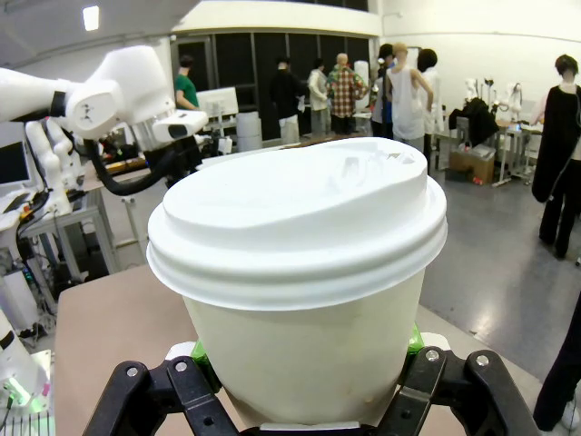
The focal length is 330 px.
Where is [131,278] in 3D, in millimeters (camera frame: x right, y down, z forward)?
(-447, 150, 845)

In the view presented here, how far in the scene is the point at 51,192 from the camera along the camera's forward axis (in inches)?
66.81

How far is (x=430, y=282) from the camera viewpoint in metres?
2.125

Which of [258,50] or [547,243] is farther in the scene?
[258,50]

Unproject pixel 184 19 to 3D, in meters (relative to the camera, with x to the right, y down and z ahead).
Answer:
(-1.948, -3.773, 5.042)

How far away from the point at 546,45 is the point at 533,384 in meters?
5.445

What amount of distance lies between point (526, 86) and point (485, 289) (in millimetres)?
4551

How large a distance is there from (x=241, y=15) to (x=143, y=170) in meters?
5.085

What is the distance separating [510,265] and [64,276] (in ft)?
11.235

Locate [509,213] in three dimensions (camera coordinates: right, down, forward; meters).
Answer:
(2.325, -0.126, 2.976)

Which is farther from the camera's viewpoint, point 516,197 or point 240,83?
point 240,83

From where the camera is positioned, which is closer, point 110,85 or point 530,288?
point 110,85

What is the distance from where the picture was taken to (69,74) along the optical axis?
14.988 ft

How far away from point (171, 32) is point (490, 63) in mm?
5935

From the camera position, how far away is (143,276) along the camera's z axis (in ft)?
2.791

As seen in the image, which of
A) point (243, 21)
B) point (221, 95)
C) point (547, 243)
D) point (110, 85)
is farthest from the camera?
point (243, 21)

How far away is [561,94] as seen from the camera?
167.0cm

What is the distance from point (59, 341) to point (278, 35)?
22.124 feet

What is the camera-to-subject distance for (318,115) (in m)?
4.667

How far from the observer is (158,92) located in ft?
1.522

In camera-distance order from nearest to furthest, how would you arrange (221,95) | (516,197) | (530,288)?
1. (530,288)
2. (516,197)
3. (221,95)

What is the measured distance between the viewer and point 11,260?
1.752 meters

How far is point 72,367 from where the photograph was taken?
535 millimetres
